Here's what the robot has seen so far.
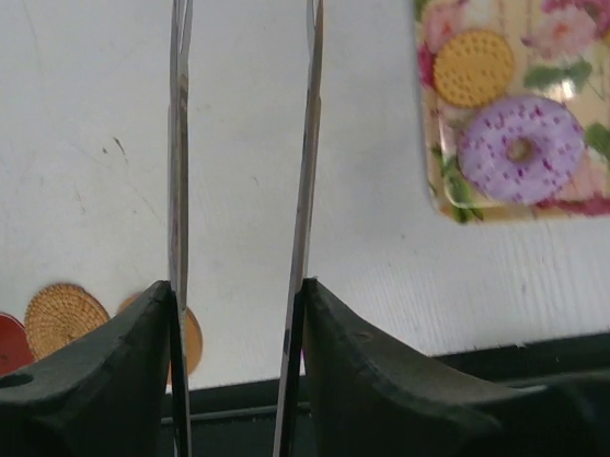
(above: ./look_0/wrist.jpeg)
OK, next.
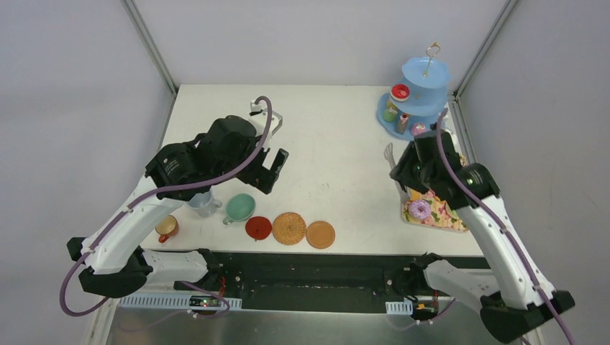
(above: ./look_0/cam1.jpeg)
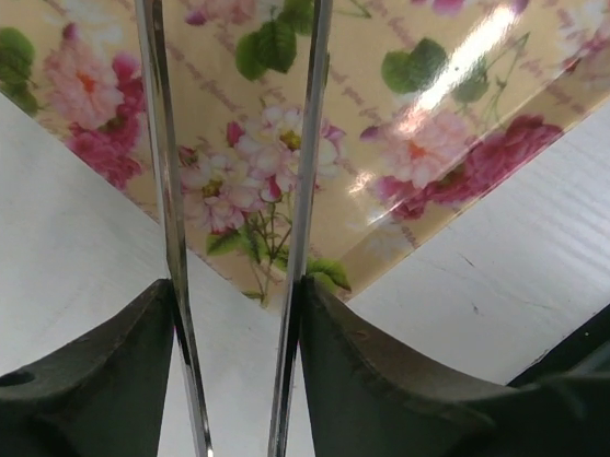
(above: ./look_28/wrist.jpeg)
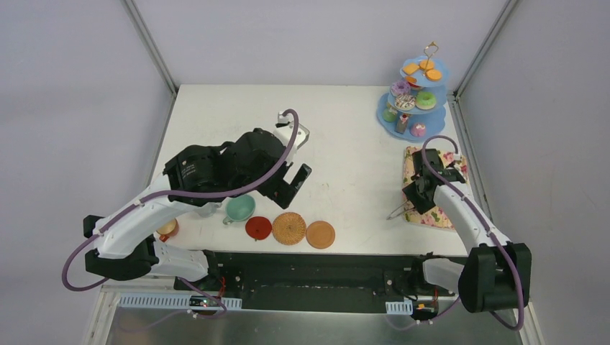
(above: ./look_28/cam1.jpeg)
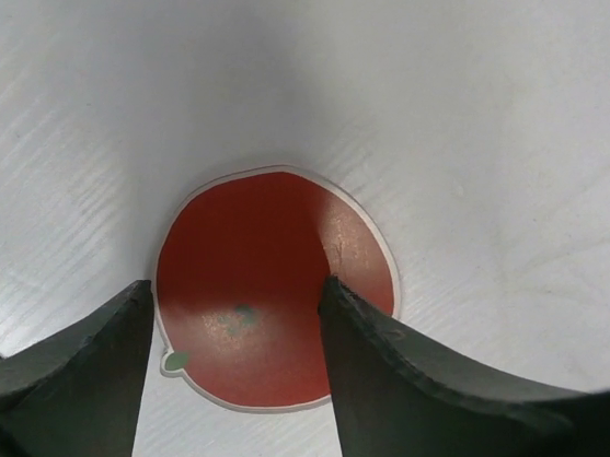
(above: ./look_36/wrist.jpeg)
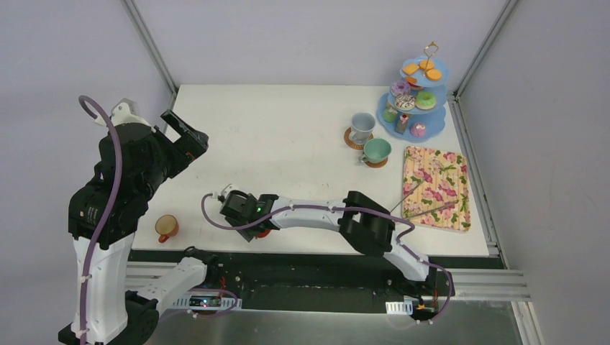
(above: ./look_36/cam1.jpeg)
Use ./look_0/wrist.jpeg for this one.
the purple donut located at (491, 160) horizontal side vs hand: right
